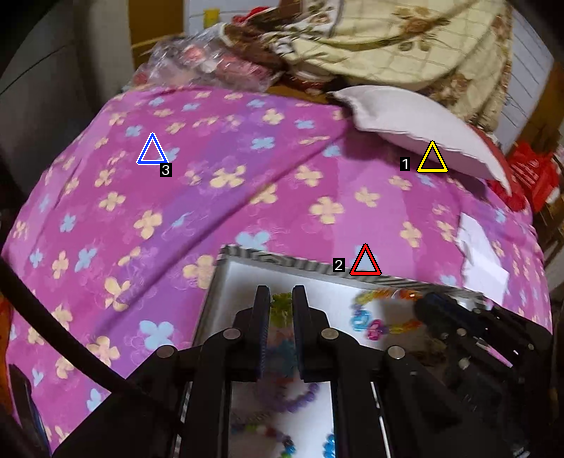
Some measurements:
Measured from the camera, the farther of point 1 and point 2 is point 1.
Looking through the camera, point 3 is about 30 centimeters away.
